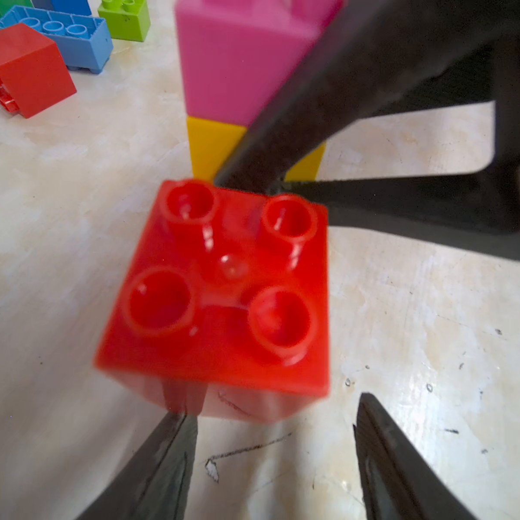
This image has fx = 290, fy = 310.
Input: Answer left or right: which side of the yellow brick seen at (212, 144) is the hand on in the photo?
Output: right
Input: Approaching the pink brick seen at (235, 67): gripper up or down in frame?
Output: up
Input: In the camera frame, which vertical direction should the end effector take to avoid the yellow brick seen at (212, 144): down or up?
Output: down
